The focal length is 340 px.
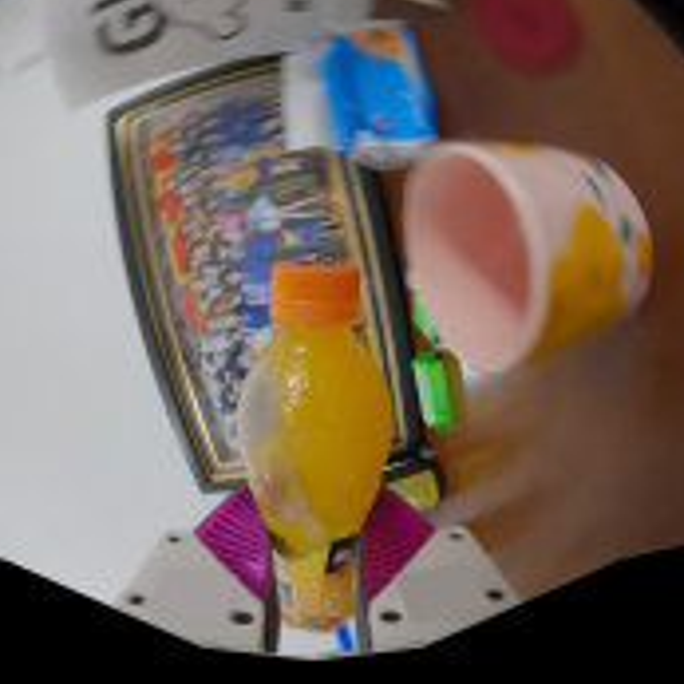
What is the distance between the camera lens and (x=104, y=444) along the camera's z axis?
490 mm

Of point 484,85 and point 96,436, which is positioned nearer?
point 484,85

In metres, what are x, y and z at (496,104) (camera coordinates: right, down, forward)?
(0.108, -0.159, 0.173)

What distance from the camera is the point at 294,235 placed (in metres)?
0.416

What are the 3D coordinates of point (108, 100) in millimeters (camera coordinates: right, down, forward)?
(-378, -411, 360)

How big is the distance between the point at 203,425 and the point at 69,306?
30.3 cm

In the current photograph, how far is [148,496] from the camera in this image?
52.5cm

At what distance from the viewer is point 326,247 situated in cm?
42.1

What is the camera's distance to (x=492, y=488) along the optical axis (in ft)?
1.038

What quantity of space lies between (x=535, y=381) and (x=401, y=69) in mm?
278

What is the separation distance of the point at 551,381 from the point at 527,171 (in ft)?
0.553

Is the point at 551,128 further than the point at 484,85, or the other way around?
the point at 484,85

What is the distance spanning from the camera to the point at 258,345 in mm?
448

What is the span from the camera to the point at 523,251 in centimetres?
16.8

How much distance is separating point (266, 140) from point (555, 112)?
14.29 inches

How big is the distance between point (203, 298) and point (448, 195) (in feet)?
1.221

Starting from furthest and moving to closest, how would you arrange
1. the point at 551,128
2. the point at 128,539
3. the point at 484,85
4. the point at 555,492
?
the point at 128,539 > the point at 555,492 > the point at 484,85 > the point at 551,128

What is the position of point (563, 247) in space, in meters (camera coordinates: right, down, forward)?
(0.069, -0.029, 0.088)

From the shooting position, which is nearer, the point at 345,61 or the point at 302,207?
the point at 345,61

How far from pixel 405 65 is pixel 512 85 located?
0.118 m

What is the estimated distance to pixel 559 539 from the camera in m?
0.203

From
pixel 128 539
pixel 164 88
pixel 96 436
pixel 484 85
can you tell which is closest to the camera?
pixel 484 85

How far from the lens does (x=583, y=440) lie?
0.182 m
